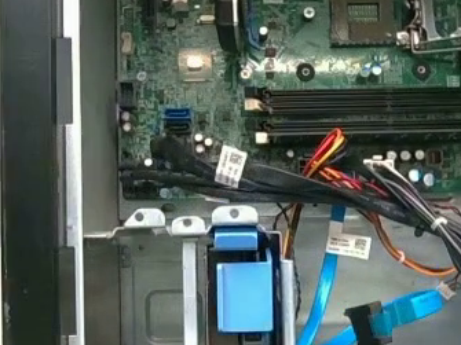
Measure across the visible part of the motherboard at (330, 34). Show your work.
Actual span ≈ 21.5 cm
Opposite edges: (120, 34), (456, 34)
Apparent span = 456 − 120 = 336 px
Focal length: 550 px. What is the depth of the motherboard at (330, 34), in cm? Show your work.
Depth = focal length × actual span / apparent span = 550 × 21.5 / 336 = 35.2 cm
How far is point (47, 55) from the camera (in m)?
0.192
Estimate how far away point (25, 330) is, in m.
0.189
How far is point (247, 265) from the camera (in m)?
0.208
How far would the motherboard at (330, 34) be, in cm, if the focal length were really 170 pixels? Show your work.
Depth = focal length × actual span / apparent span = 170 × 21.5 / 336 = 10.9 cm
